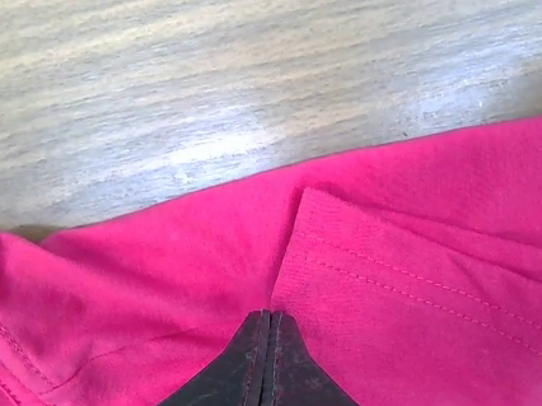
- Gripper pointing at the t-shirt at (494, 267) with under 1in of offset from its axis? Write 1 for yes and 0 for no.
- 0
- How much more must the gripper move forward for its fingers to be level with the t-shirt?
- 0.7in
